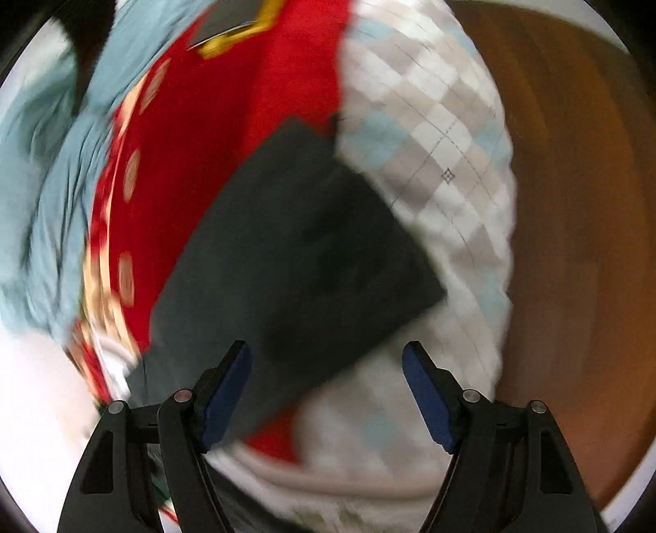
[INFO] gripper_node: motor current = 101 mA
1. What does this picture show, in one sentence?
It shows a gripper with two blue-padded fingers over a pile of cloth in dark grey, red, light blue and a pale diamond pattern, next to a brown wood-look surface.
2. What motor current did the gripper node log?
101 mA
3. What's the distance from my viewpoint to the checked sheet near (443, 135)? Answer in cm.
10.9 centimetres.
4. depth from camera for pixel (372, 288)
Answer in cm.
13.1 centimetres.
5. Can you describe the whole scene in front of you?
A heap of fabrics lies beside a brown wood-look surface, with a dark grey cloth on top of red fabric with gold trim and a pale diamond-patterned cloth. Light blue fabric is at the upper left. My two black gripper fingers with dark blue pads reach in from the bottom.
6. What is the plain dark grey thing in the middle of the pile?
It is a piece of dark grey cloth that looks folded.
